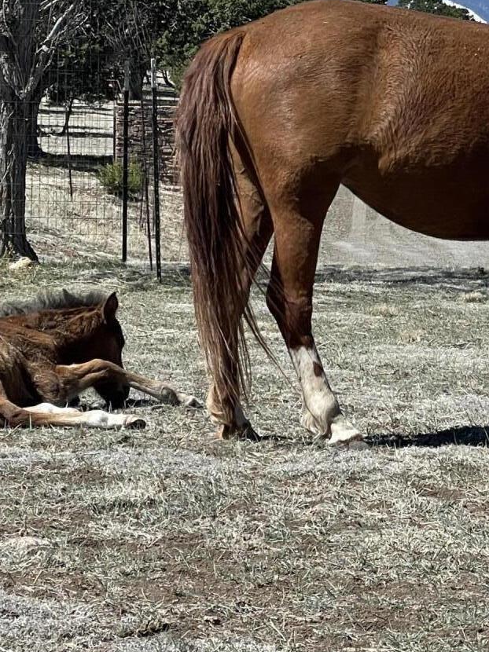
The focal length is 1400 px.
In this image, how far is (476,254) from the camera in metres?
19.8

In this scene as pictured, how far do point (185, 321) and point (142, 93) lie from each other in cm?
512

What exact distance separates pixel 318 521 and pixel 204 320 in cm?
163

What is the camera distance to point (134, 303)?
12.4 m

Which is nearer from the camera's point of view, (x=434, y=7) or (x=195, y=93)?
(x=195, y=93)

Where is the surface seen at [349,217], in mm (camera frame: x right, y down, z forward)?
(1864, -1932, 24745)

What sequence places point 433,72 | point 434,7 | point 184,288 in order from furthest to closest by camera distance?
1. point 434,7
2. point 184,288
3. point 433,72

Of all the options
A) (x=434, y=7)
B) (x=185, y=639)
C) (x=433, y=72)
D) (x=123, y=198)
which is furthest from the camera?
(x=434, y=7)

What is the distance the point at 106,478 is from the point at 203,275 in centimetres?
121

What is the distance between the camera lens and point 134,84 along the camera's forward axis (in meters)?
19.2

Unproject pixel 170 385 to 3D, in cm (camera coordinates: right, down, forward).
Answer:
(-43, 34, 821)

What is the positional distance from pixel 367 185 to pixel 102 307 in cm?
171

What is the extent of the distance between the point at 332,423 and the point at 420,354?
307cm

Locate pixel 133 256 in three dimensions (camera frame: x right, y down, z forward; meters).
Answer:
(-1.39, -0.87, 17.53)

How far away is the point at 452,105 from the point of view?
20.7ft

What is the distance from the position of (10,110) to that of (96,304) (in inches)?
292

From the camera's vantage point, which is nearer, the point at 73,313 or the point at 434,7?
the point at 73,313

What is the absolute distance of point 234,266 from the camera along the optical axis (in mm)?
6659

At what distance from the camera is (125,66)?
15366 millimetres

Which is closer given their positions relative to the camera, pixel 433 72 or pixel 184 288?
pixel 433 72

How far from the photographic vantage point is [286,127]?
6405 millimetres

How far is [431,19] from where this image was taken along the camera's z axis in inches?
257

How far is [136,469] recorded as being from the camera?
19.8 feet
